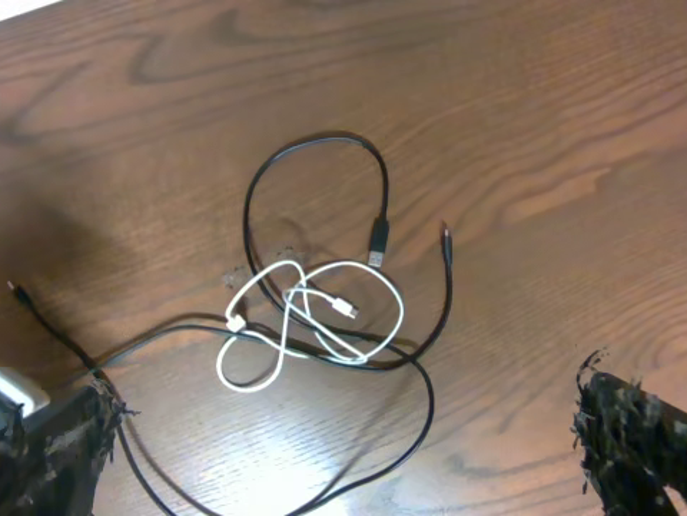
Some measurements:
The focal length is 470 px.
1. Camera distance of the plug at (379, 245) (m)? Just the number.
0.435
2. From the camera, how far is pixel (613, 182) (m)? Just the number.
0.455
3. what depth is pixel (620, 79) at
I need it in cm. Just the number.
46.0
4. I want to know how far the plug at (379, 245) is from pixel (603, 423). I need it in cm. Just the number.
35.2
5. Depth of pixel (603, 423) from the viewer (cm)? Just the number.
8.6
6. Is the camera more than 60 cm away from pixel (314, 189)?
No
